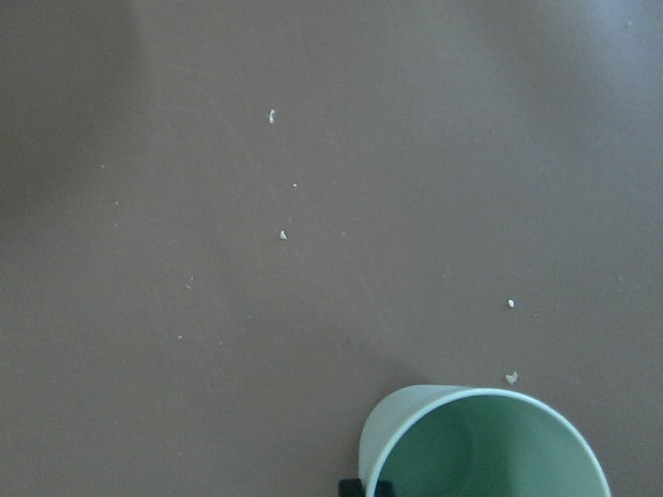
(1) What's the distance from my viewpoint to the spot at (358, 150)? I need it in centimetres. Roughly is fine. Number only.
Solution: 24
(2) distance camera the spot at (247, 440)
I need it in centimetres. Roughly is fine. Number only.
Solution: 22
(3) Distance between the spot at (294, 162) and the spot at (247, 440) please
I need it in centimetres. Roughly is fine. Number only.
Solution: 13
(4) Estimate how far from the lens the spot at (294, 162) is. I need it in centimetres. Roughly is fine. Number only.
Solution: 24
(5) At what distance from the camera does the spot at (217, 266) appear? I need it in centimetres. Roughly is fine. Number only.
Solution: 23
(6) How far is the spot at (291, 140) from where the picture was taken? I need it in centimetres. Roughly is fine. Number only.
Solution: 24
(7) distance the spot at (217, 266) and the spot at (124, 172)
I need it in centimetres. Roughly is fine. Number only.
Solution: 7
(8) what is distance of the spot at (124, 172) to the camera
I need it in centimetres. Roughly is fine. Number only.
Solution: 24
